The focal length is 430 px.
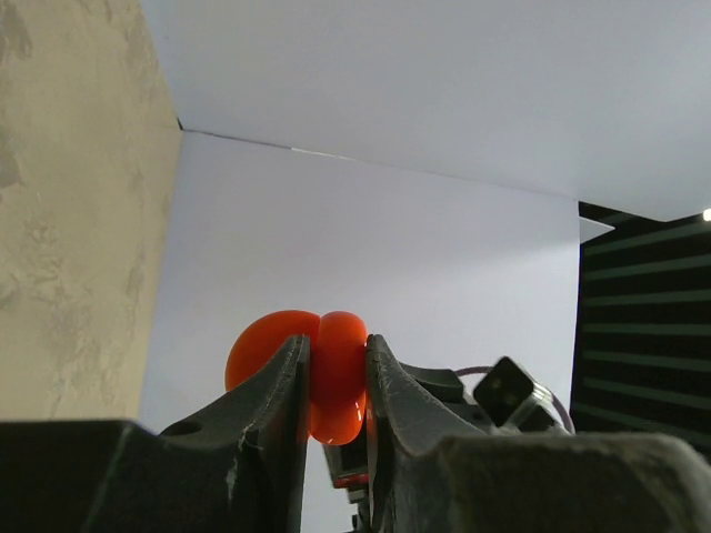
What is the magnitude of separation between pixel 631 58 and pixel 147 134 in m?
0.654

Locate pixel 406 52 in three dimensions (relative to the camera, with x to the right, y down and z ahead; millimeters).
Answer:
(61, -297, 586)

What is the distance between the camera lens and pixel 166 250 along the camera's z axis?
78.9cm

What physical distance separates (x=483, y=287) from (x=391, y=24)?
602mm

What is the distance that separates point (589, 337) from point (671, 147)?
188.0 centimetres

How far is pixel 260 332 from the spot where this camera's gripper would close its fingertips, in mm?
28

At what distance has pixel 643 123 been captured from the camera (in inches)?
27.97

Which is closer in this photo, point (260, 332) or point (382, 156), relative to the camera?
point (260, 332)

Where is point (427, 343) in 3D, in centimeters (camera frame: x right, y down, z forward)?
(13.9, 15.5, 91.1)

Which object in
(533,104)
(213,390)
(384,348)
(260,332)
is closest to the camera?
(384,348)

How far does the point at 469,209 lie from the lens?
987mm

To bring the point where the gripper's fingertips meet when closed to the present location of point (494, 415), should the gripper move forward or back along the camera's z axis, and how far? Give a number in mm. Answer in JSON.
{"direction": "forward", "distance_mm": 155}

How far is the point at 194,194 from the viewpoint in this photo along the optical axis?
2.707ft

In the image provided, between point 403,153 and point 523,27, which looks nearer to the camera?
point 523,27

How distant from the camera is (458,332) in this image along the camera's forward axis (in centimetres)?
93.6

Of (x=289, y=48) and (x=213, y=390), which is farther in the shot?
(x=213, y=390)

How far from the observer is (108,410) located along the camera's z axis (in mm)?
551

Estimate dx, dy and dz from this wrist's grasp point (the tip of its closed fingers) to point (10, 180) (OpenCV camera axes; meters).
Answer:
(-0.223, -0.084, 0.133)

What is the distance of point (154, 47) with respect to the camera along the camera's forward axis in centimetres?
56.6

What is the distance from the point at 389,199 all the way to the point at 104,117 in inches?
23.67

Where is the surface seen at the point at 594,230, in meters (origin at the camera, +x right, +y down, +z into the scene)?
(0.699, -0.119, 1.284)

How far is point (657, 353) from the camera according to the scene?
2.023 m

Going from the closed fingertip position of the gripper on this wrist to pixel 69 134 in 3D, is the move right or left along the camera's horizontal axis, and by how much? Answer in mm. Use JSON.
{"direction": "left", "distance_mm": 235}

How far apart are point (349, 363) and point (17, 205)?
0.289m

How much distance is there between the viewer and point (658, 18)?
49.7cm

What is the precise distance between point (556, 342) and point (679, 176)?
17.13 inches

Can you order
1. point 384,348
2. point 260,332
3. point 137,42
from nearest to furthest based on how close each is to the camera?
point 384,348 → point 260,332 → point 137,42
